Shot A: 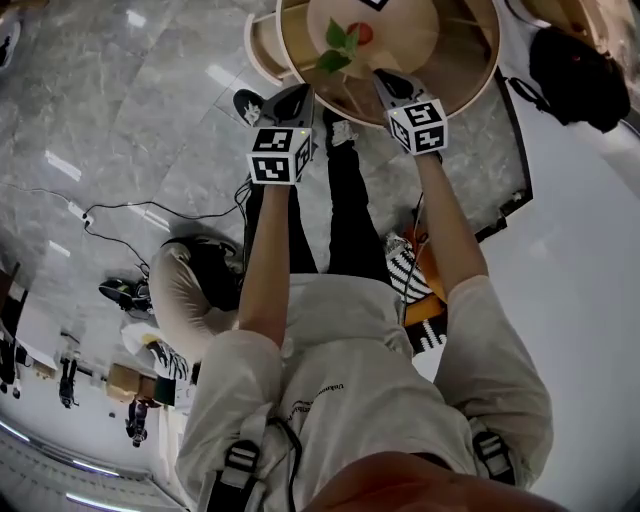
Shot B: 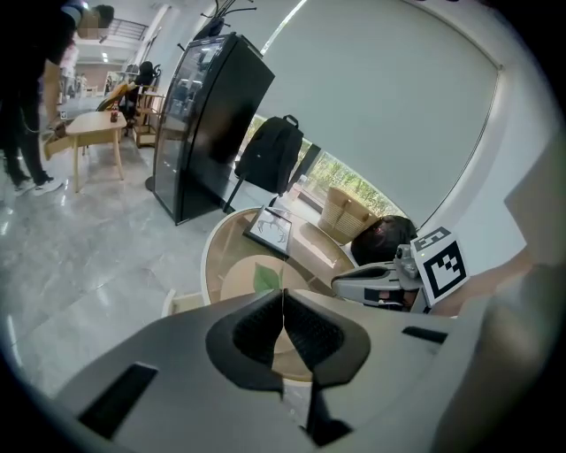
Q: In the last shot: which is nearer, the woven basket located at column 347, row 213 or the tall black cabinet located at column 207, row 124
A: the tall black cabinet
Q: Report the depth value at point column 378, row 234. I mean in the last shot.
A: 657 millimeters
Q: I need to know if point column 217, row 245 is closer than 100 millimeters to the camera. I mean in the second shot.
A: no
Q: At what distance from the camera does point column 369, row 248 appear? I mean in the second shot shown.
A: 679 millimeters
